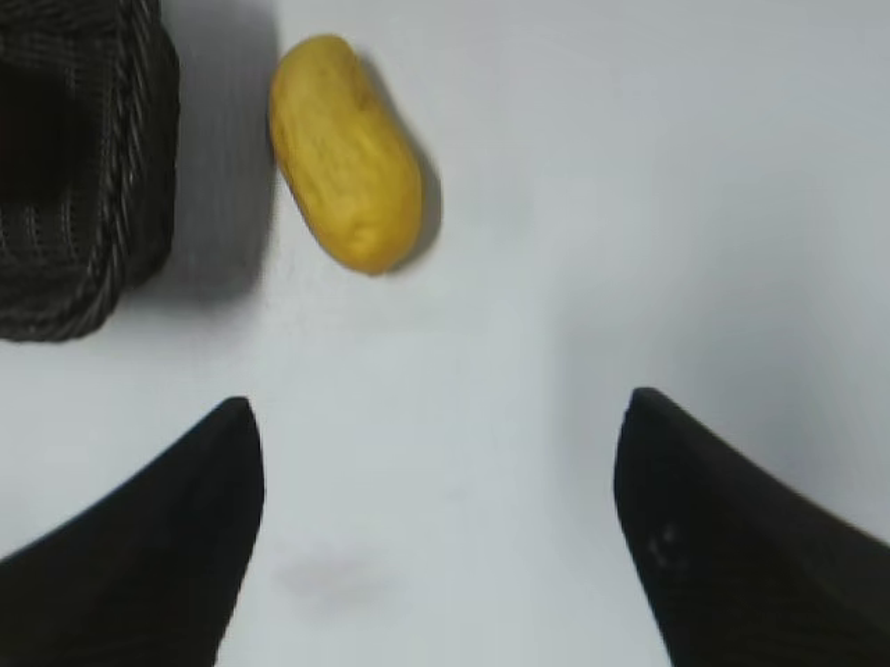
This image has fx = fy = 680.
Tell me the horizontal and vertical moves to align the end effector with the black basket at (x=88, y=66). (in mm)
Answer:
204 mm left, 35 mm up
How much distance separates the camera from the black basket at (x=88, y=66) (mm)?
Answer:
About 411 mm
